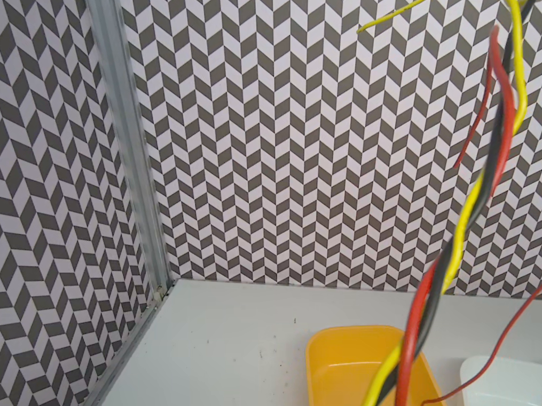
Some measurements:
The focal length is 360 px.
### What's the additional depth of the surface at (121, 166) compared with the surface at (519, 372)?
19.9 centimeters

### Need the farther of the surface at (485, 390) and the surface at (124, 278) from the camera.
The surface at (124, 278)

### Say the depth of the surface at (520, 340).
55.2 centimeters

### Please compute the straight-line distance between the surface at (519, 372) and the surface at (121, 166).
68.9 centimeters

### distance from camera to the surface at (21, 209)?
46.4 centimeters

